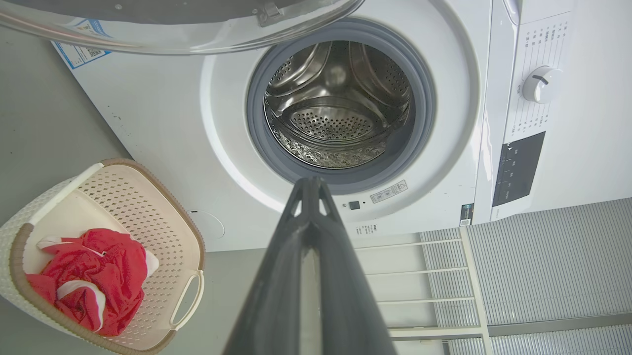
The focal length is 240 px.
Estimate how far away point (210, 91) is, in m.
0.455
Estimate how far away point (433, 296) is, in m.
1.759
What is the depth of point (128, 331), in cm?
42.9
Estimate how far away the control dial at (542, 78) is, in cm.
36.6
